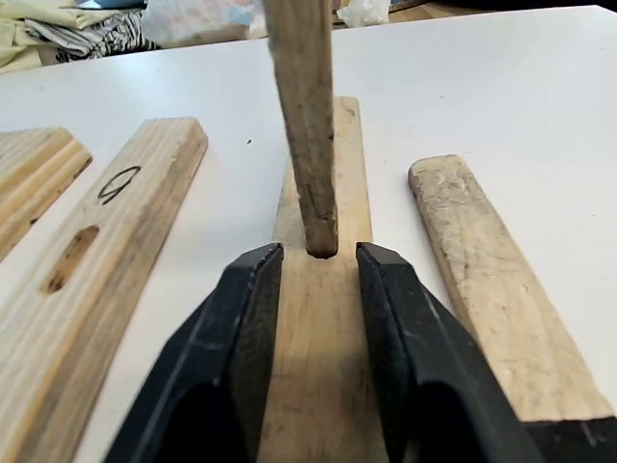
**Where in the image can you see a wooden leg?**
<126, 213>

